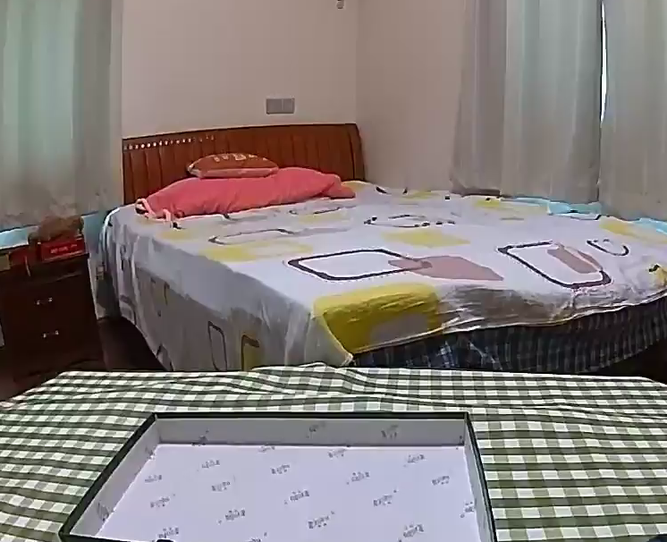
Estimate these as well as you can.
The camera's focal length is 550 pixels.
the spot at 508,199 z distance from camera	2.16 metres
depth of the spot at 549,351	1.03 metres
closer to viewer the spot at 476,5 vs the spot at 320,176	The spot at 476,5
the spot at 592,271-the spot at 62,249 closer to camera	The spot at 592,271
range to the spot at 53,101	2.27 metres
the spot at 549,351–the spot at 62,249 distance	2.00 metres
